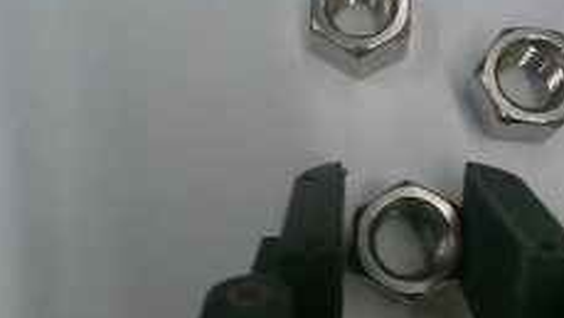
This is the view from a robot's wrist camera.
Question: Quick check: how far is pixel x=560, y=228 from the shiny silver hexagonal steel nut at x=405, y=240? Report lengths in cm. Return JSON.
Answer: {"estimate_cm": 4.1}

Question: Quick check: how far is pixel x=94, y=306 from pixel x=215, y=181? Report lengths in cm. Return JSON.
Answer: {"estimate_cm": 3.5}

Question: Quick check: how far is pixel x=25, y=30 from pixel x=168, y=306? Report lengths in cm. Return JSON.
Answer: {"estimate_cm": 7.2}

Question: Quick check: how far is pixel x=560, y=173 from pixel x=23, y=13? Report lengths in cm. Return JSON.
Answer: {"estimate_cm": 12.5}

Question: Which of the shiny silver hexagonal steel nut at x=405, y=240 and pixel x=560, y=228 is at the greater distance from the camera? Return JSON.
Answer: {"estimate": "shiny silver hexagonal steel nut at x=405, y=240"}

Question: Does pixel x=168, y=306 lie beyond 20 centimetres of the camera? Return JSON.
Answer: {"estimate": false}

